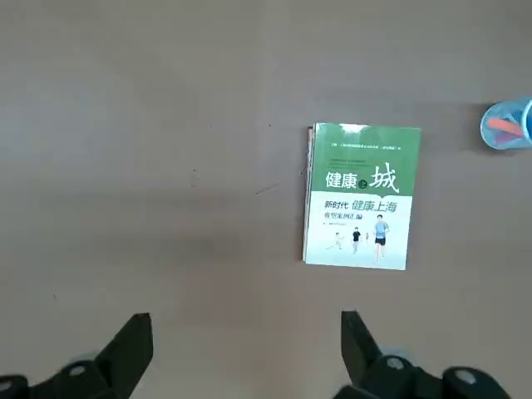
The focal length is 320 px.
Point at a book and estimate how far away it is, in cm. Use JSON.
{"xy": [361, 165], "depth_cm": 53.4}
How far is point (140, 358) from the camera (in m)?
0.128
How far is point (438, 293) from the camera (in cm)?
60.3
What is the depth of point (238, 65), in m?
0.555
